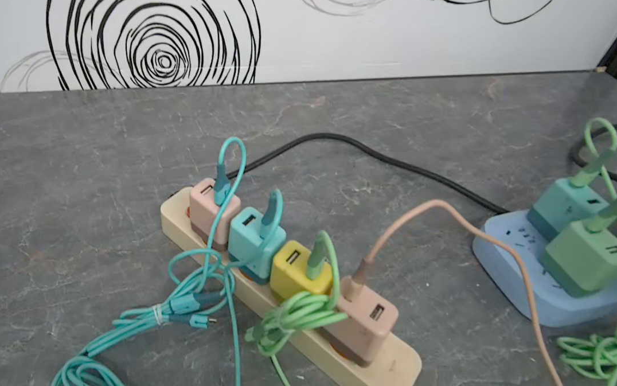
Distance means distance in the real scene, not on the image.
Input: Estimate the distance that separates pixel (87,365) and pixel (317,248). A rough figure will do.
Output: 0.18 m.
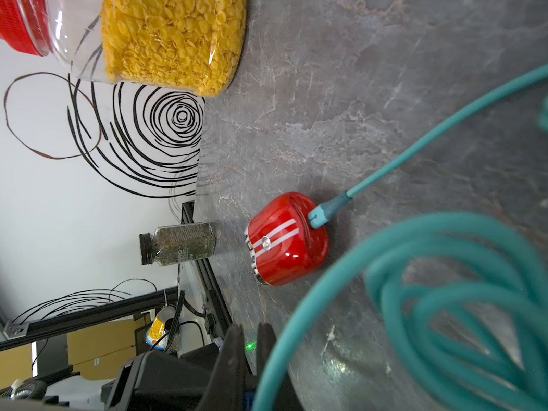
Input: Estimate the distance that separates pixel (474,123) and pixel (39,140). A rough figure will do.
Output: 0.50 m.
